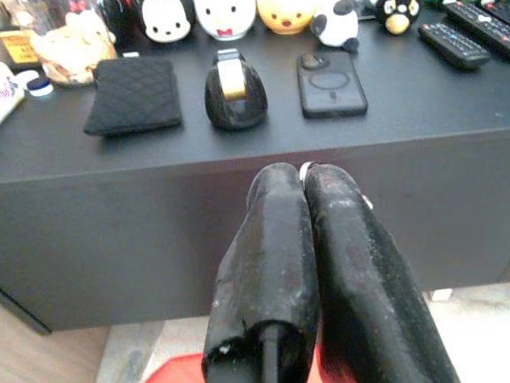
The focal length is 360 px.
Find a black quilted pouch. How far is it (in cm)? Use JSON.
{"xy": [134, 96], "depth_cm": 41.7}
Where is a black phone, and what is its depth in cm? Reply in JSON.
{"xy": [330, 85], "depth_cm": 42.7}
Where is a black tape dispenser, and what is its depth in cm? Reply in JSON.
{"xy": [235, 96], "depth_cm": 37.4}
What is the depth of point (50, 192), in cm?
36.9
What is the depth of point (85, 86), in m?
0.50
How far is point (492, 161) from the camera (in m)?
0.38
